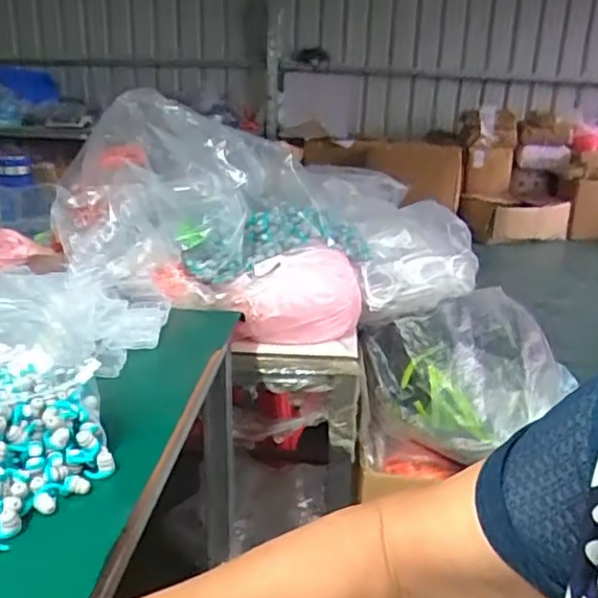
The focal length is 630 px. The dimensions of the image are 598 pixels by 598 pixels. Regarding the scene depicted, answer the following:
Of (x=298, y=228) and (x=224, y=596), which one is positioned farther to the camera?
(x=298, y=228)

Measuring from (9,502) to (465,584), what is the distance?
324mm

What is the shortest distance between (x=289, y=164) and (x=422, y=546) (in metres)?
0.807

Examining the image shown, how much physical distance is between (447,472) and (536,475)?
78.9cm

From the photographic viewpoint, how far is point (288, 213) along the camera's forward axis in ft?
3.500

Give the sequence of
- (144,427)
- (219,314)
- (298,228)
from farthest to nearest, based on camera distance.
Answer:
(298,228), (219,314), (144,427)

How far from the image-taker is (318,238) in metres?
1.025

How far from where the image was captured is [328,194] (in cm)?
118.0

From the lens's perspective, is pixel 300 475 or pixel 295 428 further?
pixel 300 475

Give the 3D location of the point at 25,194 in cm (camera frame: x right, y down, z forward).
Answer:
(-51.8, -19.7, 119.3)

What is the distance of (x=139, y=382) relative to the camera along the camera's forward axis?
72.8cm

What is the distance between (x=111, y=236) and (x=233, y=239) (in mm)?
176

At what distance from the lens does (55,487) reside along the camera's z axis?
19.27 inches

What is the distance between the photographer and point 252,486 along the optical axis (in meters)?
1.245

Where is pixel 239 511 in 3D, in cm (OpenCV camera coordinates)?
(-11.6, 41.7, 123.4)

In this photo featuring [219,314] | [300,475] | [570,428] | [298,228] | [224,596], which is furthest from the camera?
[300,475]

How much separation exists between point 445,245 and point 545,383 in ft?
1.013

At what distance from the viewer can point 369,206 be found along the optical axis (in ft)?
4.130

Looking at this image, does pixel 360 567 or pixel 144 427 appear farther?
pixel 144 427

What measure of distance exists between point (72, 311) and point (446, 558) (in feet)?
1.735

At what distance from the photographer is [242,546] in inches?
43.51

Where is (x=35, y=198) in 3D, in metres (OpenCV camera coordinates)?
(-0.506, -0.193, 1.207)

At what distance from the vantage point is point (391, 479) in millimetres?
1041
